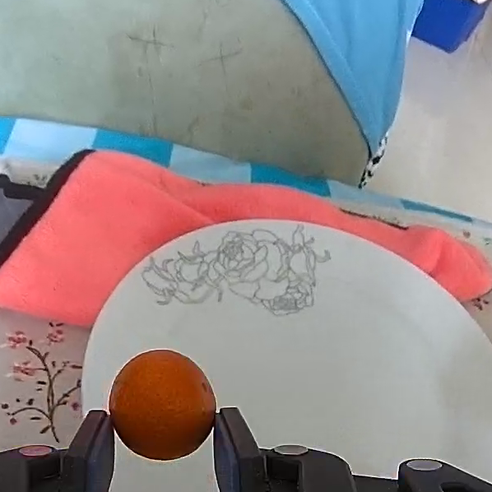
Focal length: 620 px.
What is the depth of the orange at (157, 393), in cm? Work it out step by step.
True size ≈ 2.7 cm
Edge pixels: (142, 352), (181, 457)
Apparent size = √((181 - 142)² + (457 - 352)²) = 112 px
Distance from the camera = focal length · true size / apparent size = 620 · 2.7 / 112 = 14.9 cm
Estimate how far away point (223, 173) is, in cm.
41.5
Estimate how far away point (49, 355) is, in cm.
27.6
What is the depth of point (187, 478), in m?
0.228
